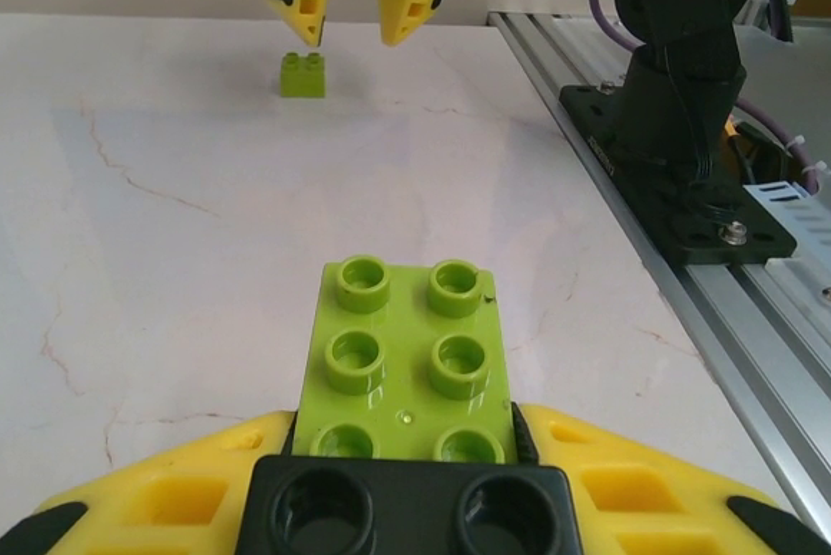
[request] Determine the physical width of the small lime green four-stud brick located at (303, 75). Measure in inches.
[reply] 1.2 inches
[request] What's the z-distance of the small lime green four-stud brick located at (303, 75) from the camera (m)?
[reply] 0.399 meters
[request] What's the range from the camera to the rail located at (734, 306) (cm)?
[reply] 26.1 centimeters
